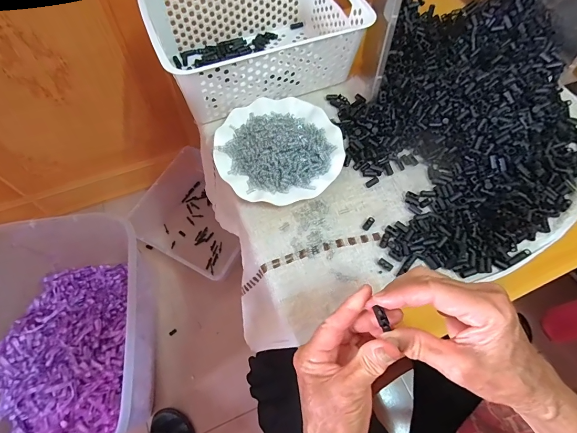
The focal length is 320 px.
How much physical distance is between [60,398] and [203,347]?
1.015 feet

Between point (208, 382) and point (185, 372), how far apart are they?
0.063 metres

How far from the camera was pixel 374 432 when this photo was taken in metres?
0.460

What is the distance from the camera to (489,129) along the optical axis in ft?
1.524

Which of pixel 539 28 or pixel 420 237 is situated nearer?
pixel 420 237

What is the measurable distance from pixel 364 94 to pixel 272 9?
0.755 ft

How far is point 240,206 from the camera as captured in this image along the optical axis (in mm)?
445

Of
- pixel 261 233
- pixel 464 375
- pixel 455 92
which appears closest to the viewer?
pixel 464 375

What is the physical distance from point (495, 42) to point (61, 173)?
94.9 cm

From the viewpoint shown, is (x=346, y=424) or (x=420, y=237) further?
(x=420, y=237)

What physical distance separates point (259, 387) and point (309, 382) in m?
0.222

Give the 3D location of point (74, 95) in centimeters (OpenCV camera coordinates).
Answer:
(-44.3, -25.0, 64.9)

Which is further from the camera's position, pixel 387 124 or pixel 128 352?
pixel 128 352

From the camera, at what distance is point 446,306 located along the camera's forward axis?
0.255m

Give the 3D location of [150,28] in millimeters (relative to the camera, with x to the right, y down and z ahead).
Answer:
(-189, -257, 431)

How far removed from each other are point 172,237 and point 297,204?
60.2 centimetres

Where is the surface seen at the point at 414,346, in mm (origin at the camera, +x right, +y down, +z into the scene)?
(100, 103, 265)

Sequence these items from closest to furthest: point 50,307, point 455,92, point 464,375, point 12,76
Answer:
point 464,375
point 455,92
point 12,76
point 50,307

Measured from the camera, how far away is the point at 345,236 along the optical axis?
0.434m

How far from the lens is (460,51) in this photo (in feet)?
1.778

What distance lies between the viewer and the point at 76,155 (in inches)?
29.99

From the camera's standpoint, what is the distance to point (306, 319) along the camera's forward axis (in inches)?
15.12

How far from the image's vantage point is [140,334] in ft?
2.604
